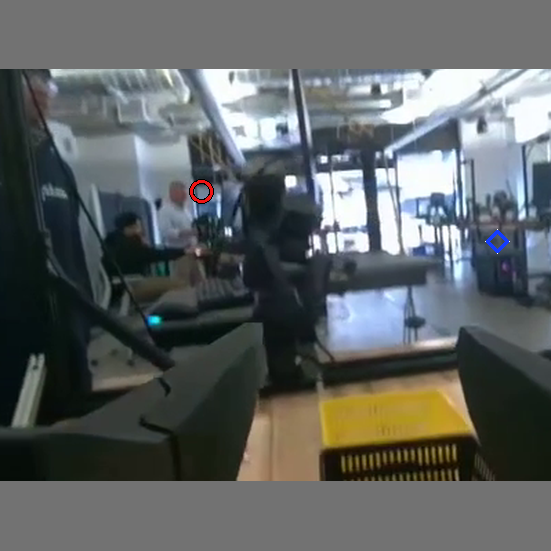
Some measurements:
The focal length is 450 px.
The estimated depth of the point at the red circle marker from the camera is 4.51 metres.
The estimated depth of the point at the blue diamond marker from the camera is 4.25 metres.
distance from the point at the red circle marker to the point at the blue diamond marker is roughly 2.98 metres
